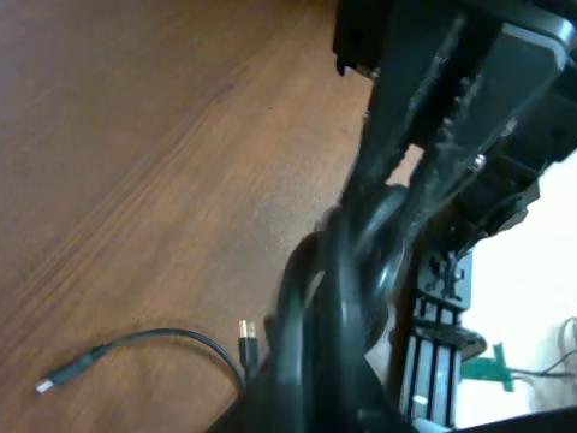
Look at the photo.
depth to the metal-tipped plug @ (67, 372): 33.9 cm.
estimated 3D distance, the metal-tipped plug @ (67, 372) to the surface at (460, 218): 40.7 cm.
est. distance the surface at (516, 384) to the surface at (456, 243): 122.4 cm.
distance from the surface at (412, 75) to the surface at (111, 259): 37.3 cm.
